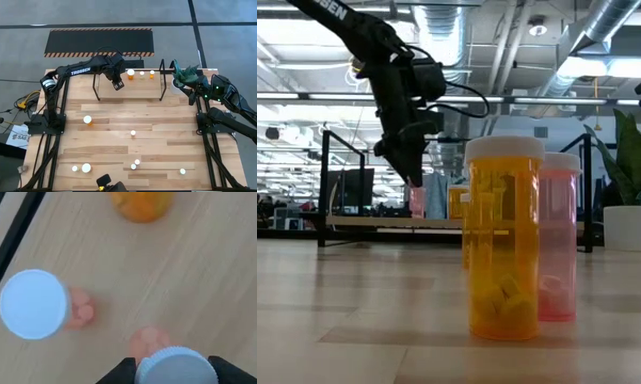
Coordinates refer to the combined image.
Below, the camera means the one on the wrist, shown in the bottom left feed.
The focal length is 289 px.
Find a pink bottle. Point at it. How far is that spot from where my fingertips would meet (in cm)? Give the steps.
Where the fingertips would meet: pixel (171, 371), depth ~ 11.0 cm
Pink bottle: pixel (35, 304), depth ~ 10.4 cm
Ahead = object depth - fingertip depth = 10.4 - 11.0 = -0.6 cm
Right of the fingertips ~ -4.9 cm
Down from the fingertips ~ -2.5 cm
Distance = sqrt(ahead**2 + right**2 + down**2) = sqrt((-0.6)**2 + (-4.9)**2 + (-2.5)**2) = 5.5 cm
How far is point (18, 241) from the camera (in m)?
0.181
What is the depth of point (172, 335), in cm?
16.3
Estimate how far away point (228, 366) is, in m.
0.095
